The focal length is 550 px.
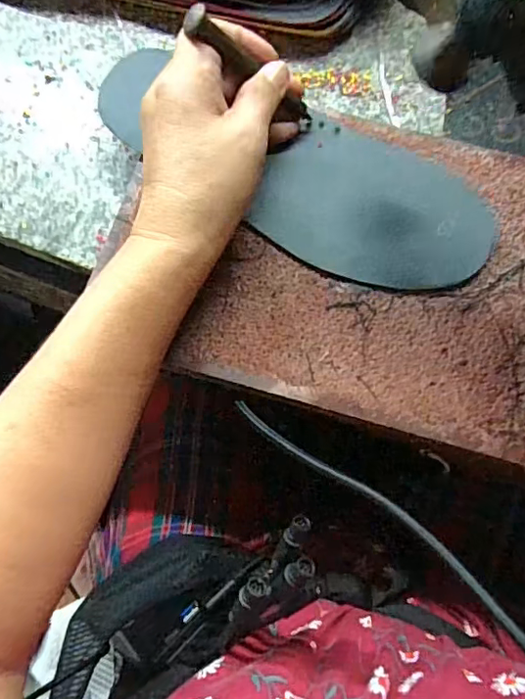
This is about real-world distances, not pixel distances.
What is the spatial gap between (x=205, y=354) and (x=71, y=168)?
0.157 metres

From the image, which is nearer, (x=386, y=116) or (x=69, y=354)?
(x=69, y=354)

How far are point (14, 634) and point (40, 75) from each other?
13.17 inches

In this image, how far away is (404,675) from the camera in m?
0.283

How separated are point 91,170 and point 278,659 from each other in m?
0.305

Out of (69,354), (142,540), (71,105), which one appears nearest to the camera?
(69,354)

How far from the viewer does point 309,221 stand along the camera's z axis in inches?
12.49

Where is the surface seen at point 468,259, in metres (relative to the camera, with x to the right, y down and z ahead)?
(0.116, -0.050, 0.310)

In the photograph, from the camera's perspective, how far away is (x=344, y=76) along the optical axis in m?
0.371

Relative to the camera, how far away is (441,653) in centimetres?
30.9

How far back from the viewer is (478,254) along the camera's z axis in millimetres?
310

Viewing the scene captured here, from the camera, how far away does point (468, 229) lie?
312mm

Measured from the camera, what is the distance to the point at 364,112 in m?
0.365

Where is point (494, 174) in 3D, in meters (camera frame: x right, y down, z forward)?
(0.138, -0.104, 0.330)

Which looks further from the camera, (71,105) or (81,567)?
(81,567)

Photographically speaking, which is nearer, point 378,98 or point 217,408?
point 378,98

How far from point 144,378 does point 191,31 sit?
170 mm

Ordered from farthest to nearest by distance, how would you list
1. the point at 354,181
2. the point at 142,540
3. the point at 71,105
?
the point at 142,540 > the point at 71,105 > the point at 354,181

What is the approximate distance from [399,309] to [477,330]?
0.145ft

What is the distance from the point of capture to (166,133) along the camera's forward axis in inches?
10.20

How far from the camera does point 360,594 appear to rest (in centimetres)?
35.8

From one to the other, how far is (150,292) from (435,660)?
246mm

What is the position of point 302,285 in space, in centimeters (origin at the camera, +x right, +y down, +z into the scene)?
(2.2, -3.6, 31.1)
